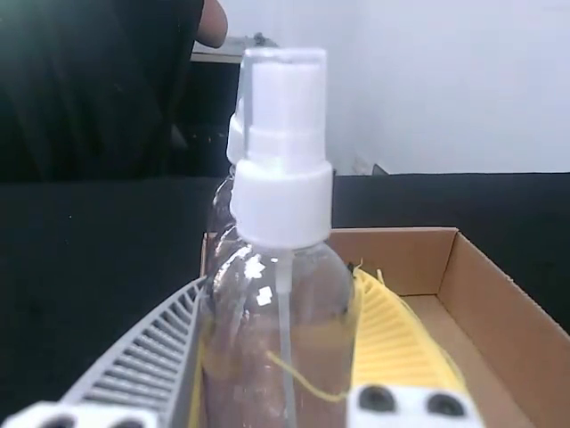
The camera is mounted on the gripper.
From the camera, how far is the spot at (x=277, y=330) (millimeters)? In this image, the depth of the spot at (x=277, y=330) is roughly 97 millimeters.
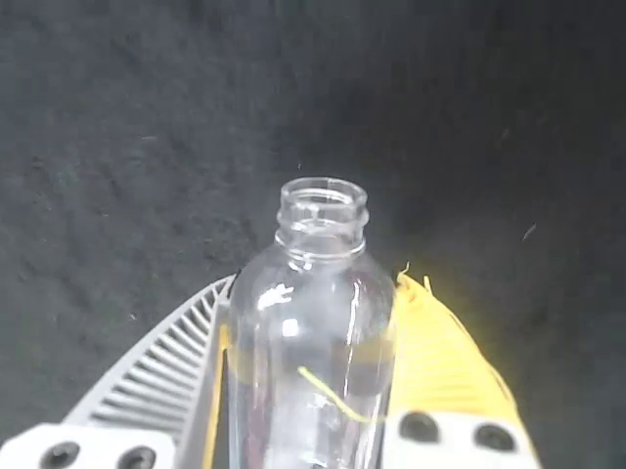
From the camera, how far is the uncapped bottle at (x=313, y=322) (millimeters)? In this image, the depth of the uncapped bottle at (x=313, y=322) is roughly 104 millimeters.
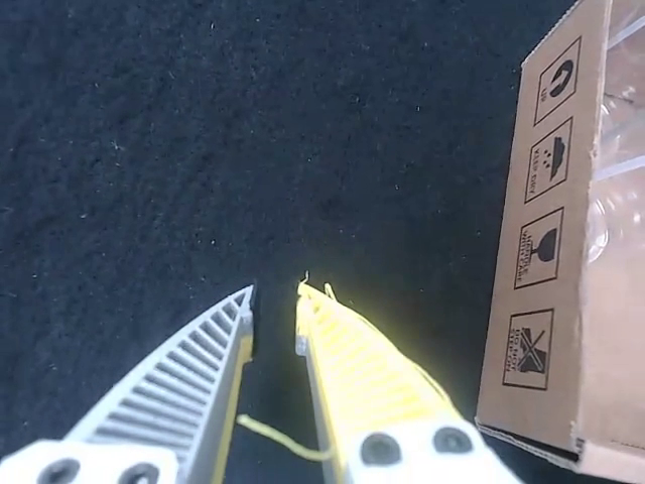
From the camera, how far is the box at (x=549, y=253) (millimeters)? In this image, the depth of the box at (x=549, y=253) is roughly 134 millimeters.
